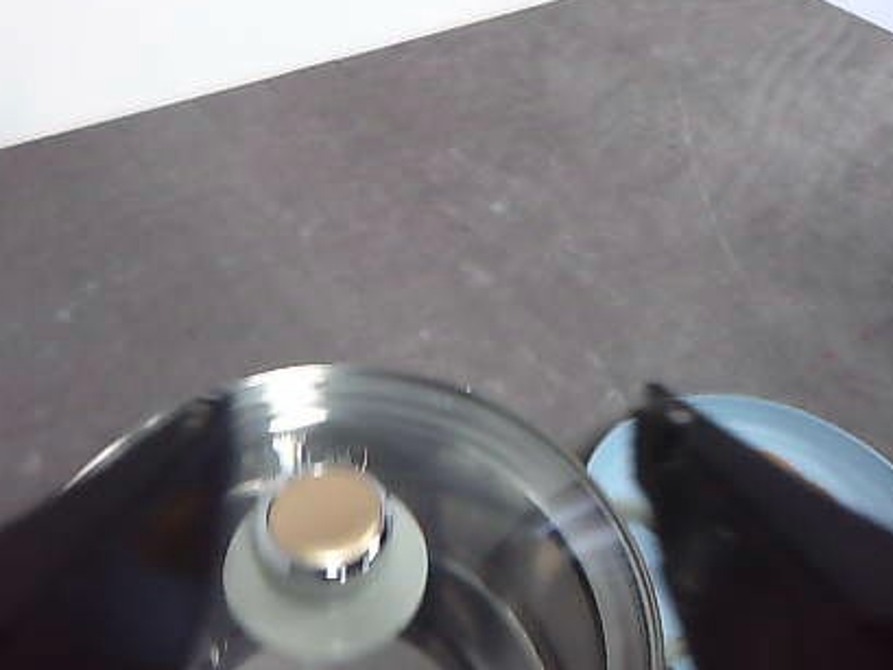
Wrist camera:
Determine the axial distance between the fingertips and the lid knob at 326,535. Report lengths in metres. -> 0.147
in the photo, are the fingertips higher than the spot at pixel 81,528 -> yes
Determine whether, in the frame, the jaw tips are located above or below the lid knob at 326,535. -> above
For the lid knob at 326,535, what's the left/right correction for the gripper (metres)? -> left by 0.035
